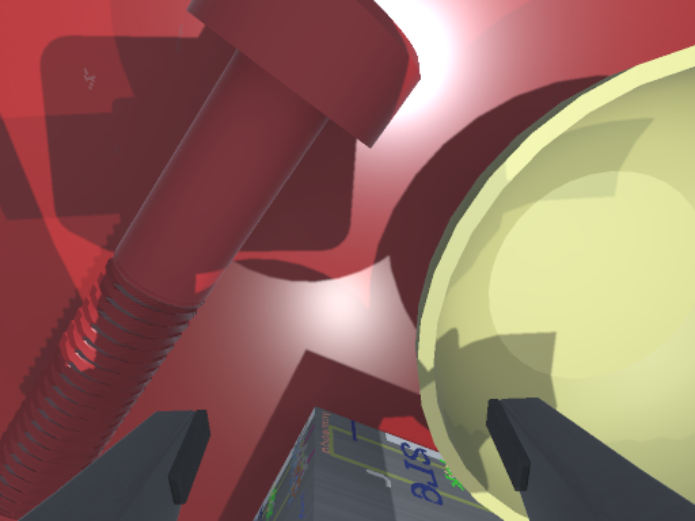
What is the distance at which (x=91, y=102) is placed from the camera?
0.10m

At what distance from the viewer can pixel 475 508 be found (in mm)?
117

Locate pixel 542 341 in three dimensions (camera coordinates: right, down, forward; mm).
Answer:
(50, 21, 119)

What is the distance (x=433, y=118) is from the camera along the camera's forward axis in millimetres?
104

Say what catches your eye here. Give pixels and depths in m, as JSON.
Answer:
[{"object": "bowl", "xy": [573, 284], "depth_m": 0.114}, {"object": "bolt", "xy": [204, 216], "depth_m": 0.079}]

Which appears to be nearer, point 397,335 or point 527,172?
point 527,172

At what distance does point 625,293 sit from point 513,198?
0.04 meters

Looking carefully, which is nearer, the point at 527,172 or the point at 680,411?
the point at 527,172

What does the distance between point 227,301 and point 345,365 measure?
3.5 cm

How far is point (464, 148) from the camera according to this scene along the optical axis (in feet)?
0.35

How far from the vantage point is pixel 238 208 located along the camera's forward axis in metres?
0.08

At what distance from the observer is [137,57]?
0.315ft

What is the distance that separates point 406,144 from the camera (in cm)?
10.5

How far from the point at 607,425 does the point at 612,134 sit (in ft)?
0.24

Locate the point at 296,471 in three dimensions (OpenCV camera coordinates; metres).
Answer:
(-0.013, 0.053, 0.115)

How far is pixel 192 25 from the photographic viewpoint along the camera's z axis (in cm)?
9.5

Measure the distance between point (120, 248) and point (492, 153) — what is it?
0.08 meters
